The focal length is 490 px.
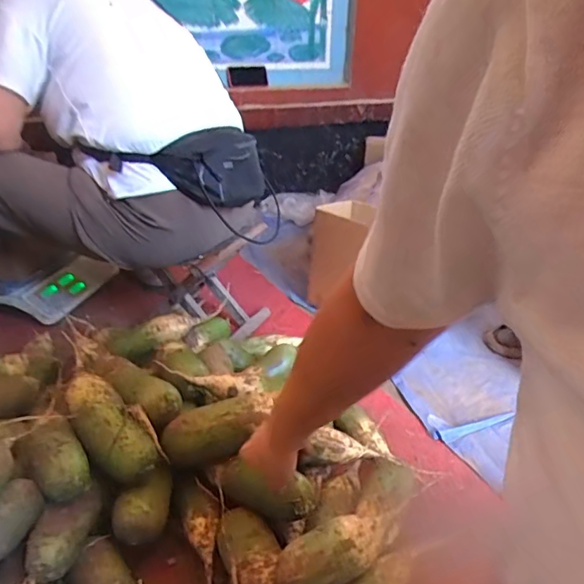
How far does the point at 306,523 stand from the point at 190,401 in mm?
244

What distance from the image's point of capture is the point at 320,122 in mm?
2181

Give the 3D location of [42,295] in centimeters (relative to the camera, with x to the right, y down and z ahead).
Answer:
(-59.7, 0.9, 118.6)

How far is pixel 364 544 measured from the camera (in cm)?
57.9

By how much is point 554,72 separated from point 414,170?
0.251 feet

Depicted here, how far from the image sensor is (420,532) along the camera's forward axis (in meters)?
0.661

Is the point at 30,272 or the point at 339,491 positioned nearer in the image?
the point at 339,491

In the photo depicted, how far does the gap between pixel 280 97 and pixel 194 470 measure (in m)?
1.675

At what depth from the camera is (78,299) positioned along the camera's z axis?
125.7 cm

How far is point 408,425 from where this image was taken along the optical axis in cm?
90.6

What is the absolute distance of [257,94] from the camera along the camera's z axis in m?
1.929

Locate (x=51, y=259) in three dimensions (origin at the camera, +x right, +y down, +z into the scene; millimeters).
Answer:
(-570, -77, 1174)

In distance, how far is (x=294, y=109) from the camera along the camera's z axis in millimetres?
2059

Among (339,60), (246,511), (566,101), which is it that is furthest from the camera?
(339,60)

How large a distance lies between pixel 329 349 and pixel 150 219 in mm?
567

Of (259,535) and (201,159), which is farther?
(201,159)

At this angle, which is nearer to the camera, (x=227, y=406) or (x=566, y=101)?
(x=566, y=101)

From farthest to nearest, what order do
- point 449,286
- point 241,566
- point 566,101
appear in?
point 241,566
point 449,286
point 566,101

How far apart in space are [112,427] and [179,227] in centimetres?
40.5

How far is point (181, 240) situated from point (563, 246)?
0.839 meters

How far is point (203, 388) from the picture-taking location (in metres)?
0.752

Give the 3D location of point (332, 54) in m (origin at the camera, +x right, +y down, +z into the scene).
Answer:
(0.164, -0.971, 2.031)

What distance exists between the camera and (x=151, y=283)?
1351 mm
